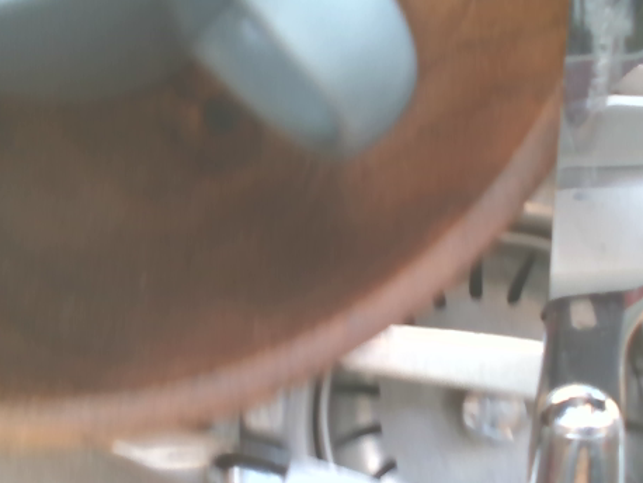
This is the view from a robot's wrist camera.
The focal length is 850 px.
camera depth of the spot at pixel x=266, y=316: 15 cm
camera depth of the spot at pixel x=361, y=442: 18 cm
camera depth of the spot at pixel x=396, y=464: 18 cm
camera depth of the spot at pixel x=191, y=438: 17 cm
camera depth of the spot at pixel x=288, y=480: 17 cm
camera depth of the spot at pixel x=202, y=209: 17 cm
